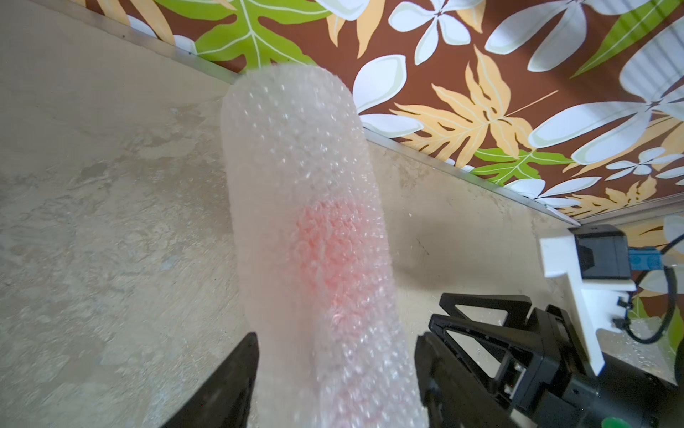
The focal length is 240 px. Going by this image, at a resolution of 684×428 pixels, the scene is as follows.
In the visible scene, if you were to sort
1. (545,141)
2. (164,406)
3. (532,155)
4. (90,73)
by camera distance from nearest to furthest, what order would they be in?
(164,406) → (90,73) → (545,141) → (532,155)

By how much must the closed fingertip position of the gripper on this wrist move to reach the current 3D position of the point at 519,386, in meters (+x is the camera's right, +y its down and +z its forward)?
(0.124, 0.064, 0.071)

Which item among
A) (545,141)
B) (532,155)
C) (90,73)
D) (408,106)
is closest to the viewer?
(90,73)

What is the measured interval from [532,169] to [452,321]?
42.8 cm

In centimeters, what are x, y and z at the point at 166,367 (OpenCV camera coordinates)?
(-13.8, 11.6, 19.0)

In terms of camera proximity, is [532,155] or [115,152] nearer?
[115,152]

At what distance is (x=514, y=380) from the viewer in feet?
0.577

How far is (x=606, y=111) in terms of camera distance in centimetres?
34.5

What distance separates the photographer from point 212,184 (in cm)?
24.7

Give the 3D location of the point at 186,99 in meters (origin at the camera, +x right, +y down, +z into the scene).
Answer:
(-0.168, -0.115, 0.262)

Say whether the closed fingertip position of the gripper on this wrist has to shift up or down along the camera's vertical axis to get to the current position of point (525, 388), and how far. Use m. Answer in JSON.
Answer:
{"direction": "down", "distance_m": 0.064}

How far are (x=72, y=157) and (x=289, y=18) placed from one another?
0.241 meters

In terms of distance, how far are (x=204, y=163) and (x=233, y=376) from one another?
0.748ft

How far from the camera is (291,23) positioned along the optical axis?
10.63 inches

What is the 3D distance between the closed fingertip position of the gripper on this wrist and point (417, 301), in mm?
251

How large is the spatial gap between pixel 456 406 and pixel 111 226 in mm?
265

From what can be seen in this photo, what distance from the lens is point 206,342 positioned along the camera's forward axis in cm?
20.5

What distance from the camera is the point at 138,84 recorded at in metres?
0.245

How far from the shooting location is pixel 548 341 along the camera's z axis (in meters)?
0.174

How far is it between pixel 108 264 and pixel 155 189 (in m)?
0.068

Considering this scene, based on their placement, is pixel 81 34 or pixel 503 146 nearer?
pixel 81 34

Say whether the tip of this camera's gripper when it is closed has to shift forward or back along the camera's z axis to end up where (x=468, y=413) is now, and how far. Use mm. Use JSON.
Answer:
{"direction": "back", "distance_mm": 32}

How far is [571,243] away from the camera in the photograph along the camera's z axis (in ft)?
0.543

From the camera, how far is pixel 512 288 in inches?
16.26

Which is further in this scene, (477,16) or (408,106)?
(408,106)

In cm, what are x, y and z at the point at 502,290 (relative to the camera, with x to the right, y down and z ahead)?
(27.0, 12.4, 39.9)

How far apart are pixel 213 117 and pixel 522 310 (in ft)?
1.199
